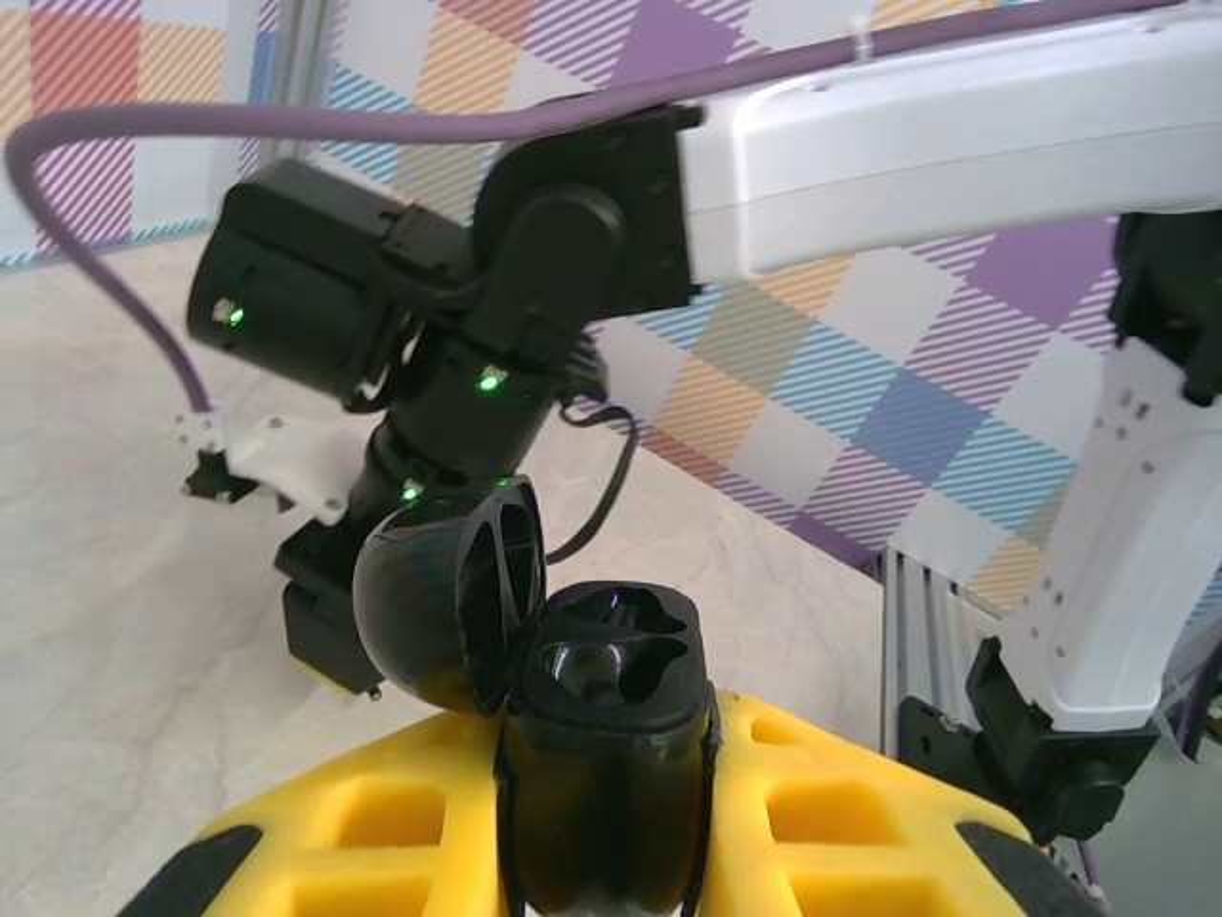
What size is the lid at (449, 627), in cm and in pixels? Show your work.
Actual span ≈ 2.2 cm
Opposite edges: (449, 493), (449, 709)
Span in the image = 709 − 493 = 216 px
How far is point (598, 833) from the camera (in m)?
0.067
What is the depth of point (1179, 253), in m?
0.271
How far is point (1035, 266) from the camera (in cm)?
61.1
